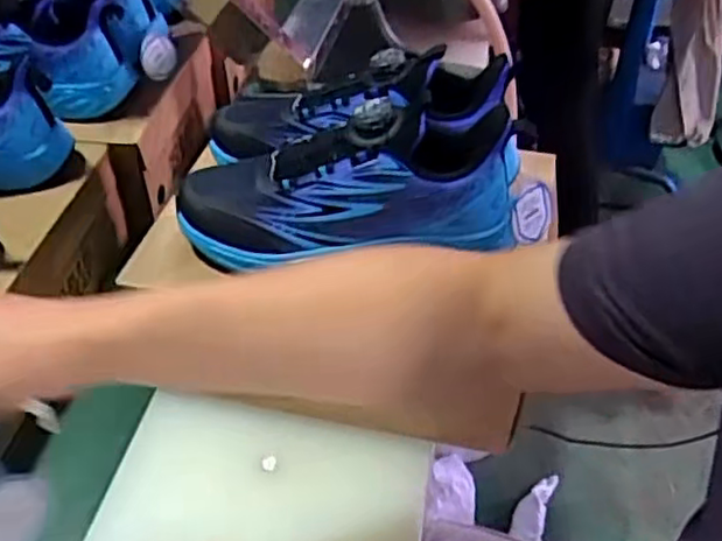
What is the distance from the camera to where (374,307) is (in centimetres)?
41.9

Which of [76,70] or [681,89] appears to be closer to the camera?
[76,70]

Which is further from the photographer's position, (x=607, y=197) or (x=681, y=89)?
(x=607, y=197)

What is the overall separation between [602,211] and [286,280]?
1682mm

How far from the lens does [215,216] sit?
0.573 m

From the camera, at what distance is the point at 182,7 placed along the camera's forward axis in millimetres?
927

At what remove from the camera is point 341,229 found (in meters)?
0.561

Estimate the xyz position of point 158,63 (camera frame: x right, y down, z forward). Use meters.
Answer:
(-0.222, -0.226, 0.853)

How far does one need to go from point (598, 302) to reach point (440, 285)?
92 mm

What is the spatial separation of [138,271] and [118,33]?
0.369 m

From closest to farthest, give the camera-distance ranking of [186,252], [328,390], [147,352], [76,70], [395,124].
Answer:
[147,352]
[328,390]
[395,124]
[186,252]
[76,70]

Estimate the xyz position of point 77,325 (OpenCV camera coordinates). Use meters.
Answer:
(-0.138, 0.027, 0.379)

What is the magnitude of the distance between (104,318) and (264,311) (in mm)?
80

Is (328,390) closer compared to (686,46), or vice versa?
(328,390)

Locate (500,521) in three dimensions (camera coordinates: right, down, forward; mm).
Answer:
(246, 442, 1364)

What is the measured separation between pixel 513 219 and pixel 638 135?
149.5cm

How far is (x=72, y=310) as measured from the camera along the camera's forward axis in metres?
0.387

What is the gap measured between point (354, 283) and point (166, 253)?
0.772 ft

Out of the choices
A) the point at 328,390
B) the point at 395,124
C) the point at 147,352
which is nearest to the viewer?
the point at 147,352

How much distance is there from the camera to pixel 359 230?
561 mm

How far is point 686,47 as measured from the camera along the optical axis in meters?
1.651

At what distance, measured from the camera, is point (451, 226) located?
0.561 meters

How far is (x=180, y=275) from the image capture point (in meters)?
0.598
